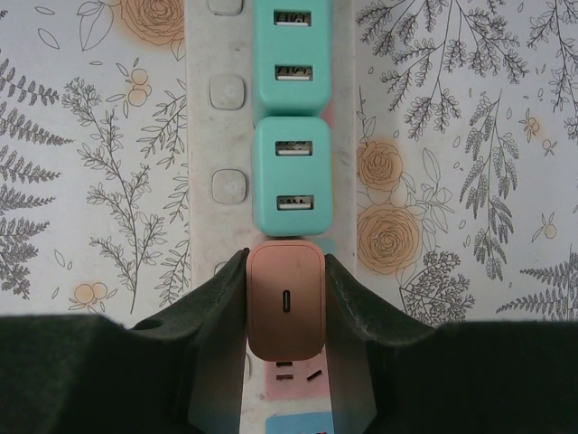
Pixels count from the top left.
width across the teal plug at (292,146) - 2.6 centimetres
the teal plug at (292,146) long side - 3.9 centimetres
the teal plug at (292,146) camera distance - 11.8 centimetres
